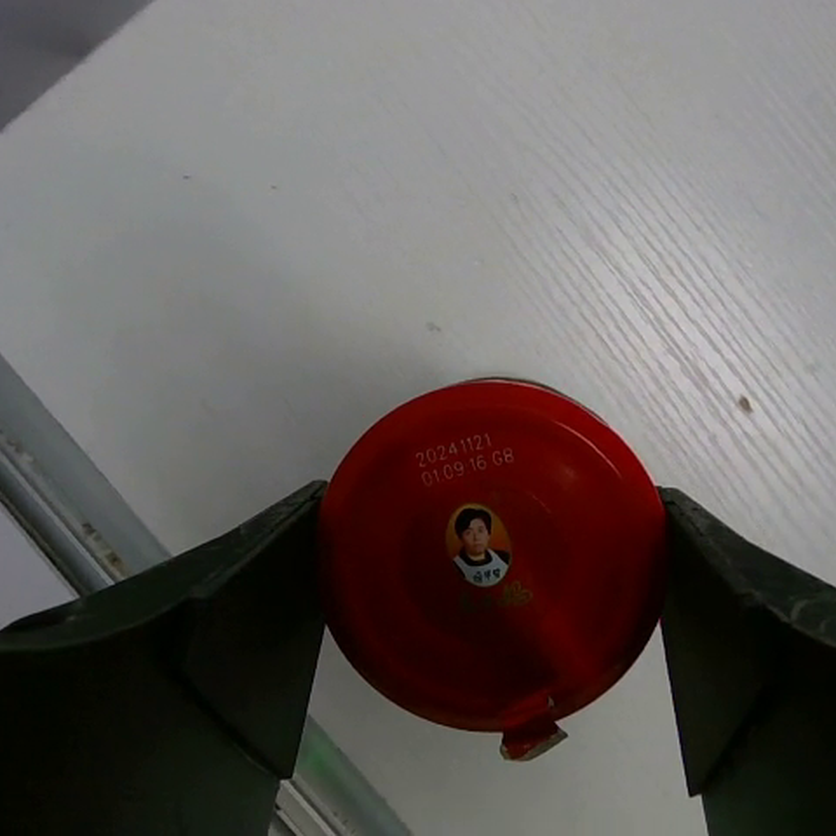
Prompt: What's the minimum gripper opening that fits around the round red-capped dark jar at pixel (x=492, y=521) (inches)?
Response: I'd put it at 2.5 inches.

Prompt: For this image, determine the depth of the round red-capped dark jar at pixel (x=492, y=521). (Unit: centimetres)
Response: The depth is 12.2 centimetres.

